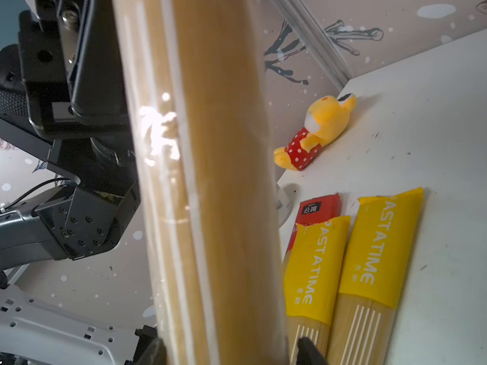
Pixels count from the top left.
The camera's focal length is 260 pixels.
What's the end-to-end length of the top yellow packet at pixel [381, 239]? -> 5.4 inches
Can you tell how far the top yellow packet at pixel [381, 239] is from the camera? -> 13.1 inches
